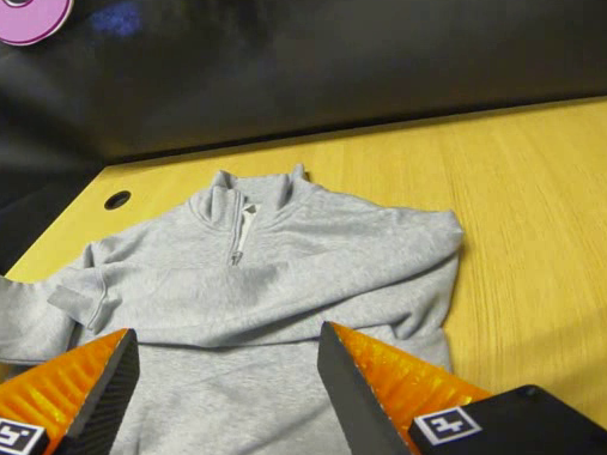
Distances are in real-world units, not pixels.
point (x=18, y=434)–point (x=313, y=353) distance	11 inches
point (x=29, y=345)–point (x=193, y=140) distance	18 inches
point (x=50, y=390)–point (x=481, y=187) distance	18 inches
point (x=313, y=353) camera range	12 inches
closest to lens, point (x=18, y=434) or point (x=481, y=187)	point (x=18, y=434)
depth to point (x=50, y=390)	4 inches
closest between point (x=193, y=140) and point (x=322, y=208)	point (x=322, y=208)
